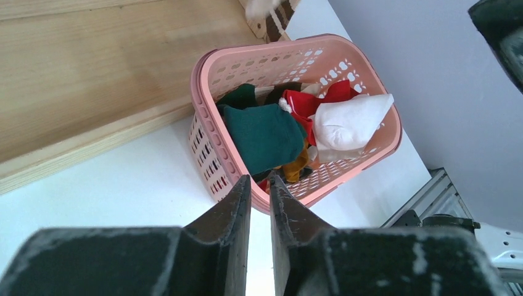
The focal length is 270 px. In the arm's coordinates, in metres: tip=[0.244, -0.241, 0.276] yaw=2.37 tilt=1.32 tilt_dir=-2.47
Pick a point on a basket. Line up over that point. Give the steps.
Basket: at (322, 58)
Spot straight below the gripper: (175, 231)
Error right in the picture ≈ 0.177 m
Error up in the picture ≈ 0.264 m
Picture right, in the arm's axes = (cos(yaw), sin(yaw)) = (cos(2.37), sin(2.37)) = (-0.717, 0.697)
Picture up, in the arm's axes = (-sin(yaw), cos(yaw)) = (-0.697, -0.717)
Move = error right × picture right + error up × picture up = 0.177 × (-0.717, 0.697) + 0.264 × (-0.697, -0.717) = (-0.311, -0.066) m
New position = tip + move = (0.244, -0.241) + (-0.311, -0.066) = (-0.067, -0.307) m
Distance to move = √((-0.311)² + (-0.066)²) = 0.318 m
Lined up to begin with (within 0.02 m)? 0.318 ≥ 0.02, so no
